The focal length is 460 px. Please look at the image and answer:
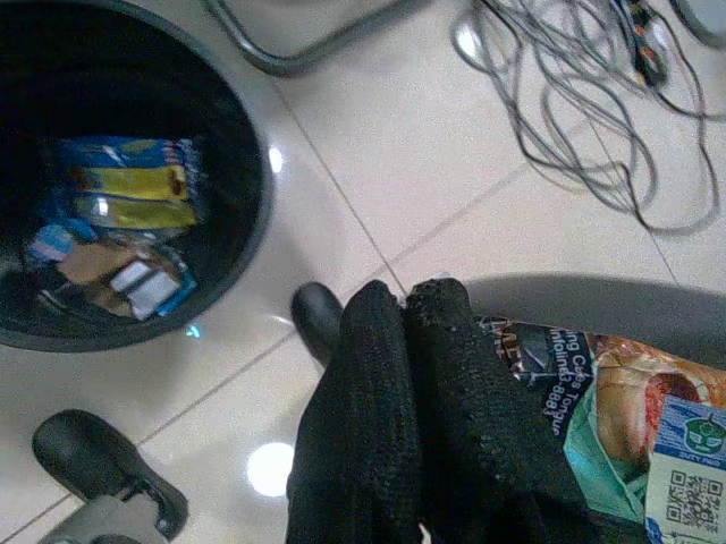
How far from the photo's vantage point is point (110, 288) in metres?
0.517

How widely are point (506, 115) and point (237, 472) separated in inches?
28.30

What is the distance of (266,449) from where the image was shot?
58.2 centimetres

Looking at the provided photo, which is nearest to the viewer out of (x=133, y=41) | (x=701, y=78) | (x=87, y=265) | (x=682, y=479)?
(x=682, y=479)

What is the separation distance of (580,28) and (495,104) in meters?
0.310

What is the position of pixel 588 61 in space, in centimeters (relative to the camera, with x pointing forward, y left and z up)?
(93.6, -45.4, 42.9)

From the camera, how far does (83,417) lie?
508mm

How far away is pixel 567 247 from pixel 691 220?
386 millimetres

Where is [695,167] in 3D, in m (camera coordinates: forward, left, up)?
(1.042, -0.749, 0.239)

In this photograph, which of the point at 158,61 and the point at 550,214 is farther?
the point at 550,214

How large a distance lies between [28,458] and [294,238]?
38.6cm

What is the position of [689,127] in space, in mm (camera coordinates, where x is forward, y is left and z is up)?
(1051, -740, 332)

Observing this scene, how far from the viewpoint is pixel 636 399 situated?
10.3 cm

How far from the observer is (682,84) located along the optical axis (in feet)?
3.470

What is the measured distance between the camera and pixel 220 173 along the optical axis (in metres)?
0.471

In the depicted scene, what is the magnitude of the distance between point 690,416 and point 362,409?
0.083 meters

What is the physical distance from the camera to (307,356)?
2.035 ft

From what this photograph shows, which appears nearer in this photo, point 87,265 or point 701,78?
point 87,265

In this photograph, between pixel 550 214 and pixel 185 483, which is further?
pixel 550 214

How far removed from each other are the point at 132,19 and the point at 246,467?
487 mm

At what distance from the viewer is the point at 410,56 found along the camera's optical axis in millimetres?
761

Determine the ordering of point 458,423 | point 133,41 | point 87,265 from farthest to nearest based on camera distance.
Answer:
point 87,265 → point 133,41 → point 458,423

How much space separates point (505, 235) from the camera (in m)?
0.797
